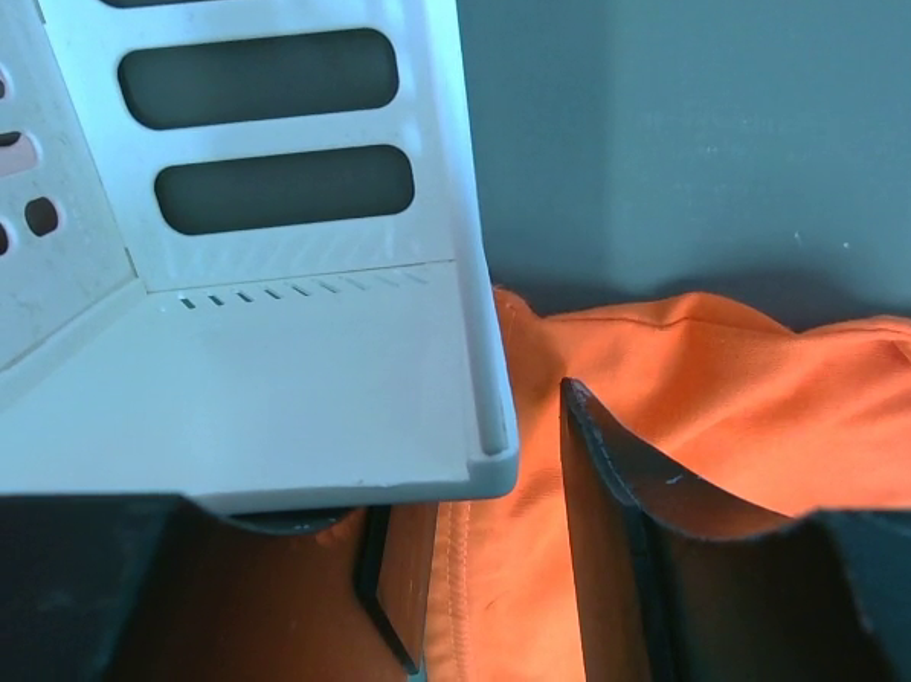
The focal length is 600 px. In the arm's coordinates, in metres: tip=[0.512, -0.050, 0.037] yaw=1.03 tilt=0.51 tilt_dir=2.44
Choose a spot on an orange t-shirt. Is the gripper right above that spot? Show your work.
Orange t-shirt: at (852, 414)
Going straight down, the gripper lands at: (498, 381)
Error right in the picture ≈ 0.101 m
Error up in the picture ≈ -0.015 m
Picture right, in the arm's axes = (cos(yaw), sin(yaw)) = (cos(1.03), sin(1.03)) = (0.515, 0.857)
Picture up, in the arm's axes = (-sin(yaw), cos(yaw)) = (-0.857, 0.515)
Move = error right × picture right + error up × picture up = 0.101 × (0.515, 0.857) + (-0.015) × (-0.857, 0.515) = (0.065, 0.079) m
Target = tip + move = (0.512, -0.050) + (0.065, 0.079) = (0.577, 0.029) m
Distance to move = √(0.065² + 0.079²) = 0.102 m
Lined up (within 0.02 m)? 0.102 ≥ 0.02, so no
